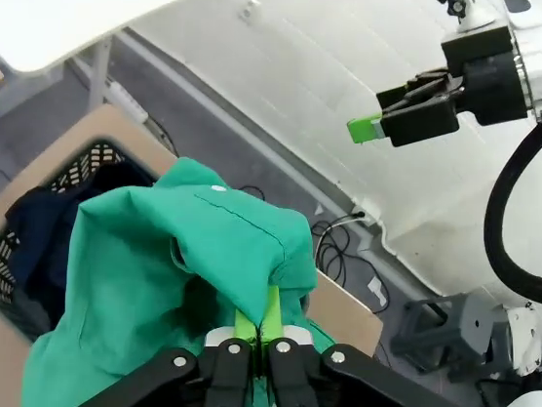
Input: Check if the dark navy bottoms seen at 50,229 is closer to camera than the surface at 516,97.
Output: No.
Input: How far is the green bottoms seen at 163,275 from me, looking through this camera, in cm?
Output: 15.9 cm.
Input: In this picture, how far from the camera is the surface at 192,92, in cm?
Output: 174.6 cm.
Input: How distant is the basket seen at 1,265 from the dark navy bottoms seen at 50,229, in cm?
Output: 10.4 cm.
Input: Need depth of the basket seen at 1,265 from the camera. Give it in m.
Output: 0.293 m.
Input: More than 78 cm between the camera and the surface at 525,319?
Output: Yes.
